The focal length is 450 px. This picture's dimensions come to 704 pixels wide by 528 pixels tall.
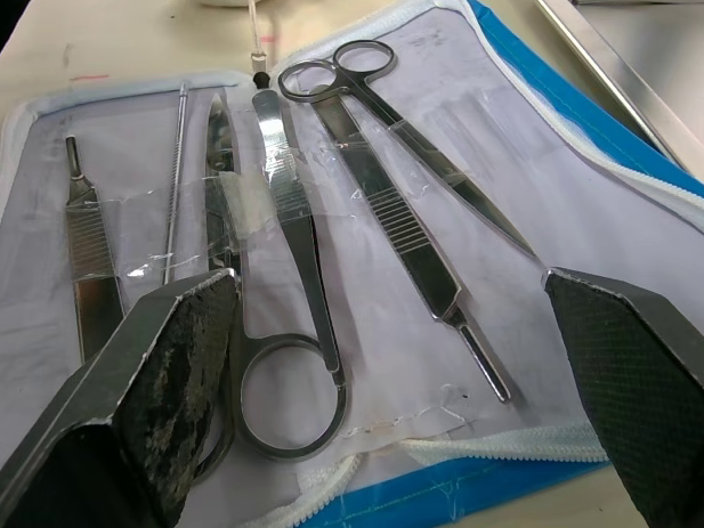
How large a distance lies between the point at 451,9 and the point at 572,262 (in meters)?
0.126

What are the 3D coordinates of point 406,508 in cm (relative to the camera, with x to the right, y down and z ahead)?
(1.0, 4.3, 8.0)

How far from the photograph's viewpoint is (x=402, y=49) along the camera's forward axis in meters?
0.168

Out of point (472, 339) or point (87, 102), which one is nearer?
point (472, 339)

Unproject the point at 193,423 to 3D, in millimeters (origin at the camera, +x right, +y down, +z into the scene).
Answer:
(-27, 27, 75)

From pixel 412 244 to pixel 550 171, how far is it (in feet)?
0.143

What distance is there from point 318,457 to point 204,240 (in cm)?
6.3

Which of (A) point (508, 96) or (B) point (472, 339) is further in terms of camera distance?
(A) point (508, 96)

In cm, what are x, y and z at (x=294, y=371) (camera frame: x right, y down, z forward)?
(-1.3, 2.3, 9.9)

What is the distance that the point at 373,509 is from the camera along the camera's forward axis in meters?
0.080

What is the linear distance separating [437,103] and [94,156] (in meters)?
0.112

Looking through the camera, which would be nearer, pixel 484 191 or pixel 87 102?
pixel 484 191

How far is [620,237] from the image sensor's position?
10.5 cm

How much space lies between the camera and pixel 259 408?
0.307 feet

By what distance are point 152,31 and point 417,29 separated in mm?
126

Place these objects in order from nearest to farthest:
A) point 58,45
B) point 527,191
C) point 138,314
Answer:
1. point 138,314
2. point 527,191
3. point 58,45

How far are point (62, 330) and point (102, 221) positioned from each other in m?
0.034

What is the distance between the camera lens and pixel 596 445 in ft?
0.268

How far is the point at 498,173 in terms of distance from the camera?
124mm

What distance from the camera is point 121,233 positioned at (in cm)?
12.0

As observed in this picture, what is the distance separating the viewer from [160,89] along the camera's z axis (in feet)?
0.530

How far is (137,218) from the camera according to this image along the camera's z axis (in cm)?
12.3

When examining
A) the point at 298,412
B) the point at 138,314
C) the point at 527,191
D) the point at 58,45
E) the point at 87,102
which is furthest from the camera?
the point at 58,45
